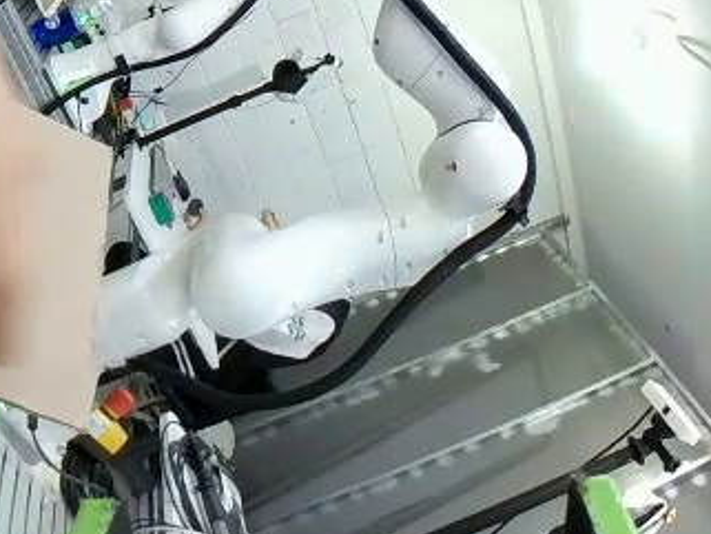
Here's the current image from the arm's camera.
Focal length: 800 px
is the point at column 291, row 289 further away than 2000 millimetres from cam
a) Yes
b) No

b) No

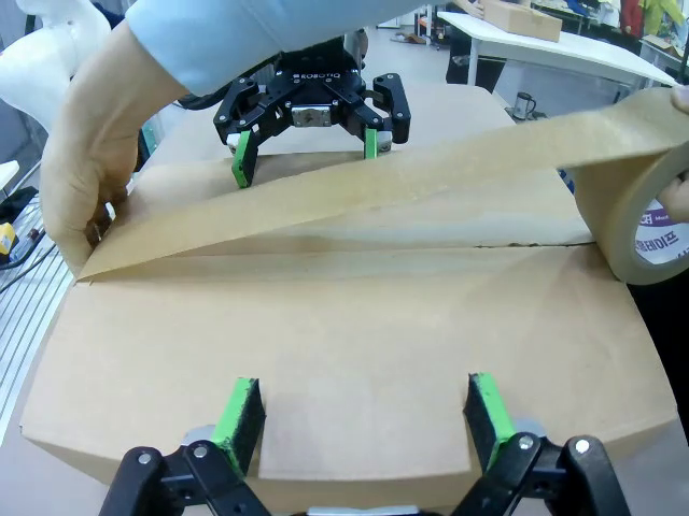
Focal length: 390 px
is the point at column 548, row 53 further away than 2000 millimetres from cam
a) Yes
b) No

b) No

